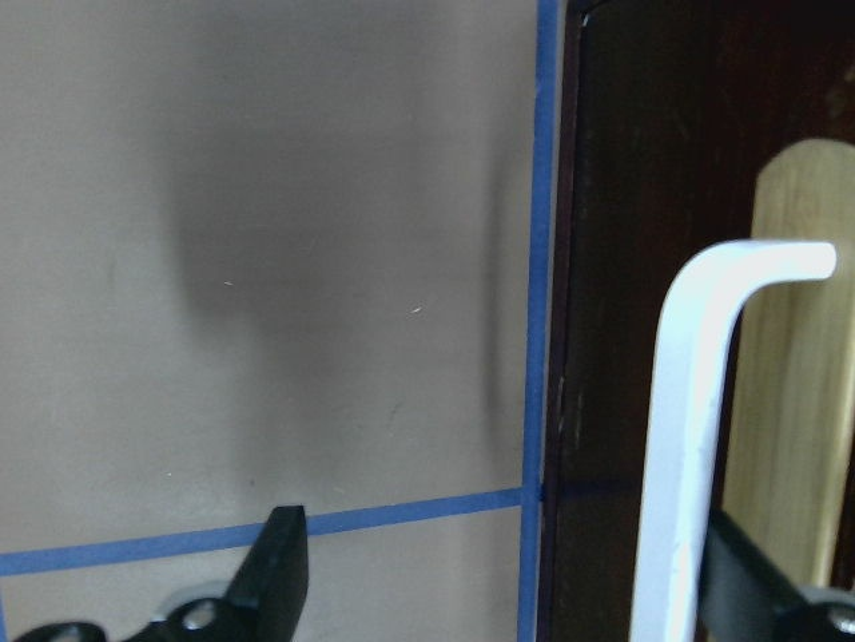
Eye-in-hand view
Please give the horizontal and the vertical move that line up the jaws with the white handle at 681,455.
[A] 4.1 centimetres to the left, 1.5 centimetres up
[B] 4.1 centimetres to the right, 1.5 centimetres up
B
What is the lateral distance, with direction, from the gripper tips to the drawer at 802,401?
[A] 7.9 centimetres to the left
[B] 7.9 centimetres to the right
B
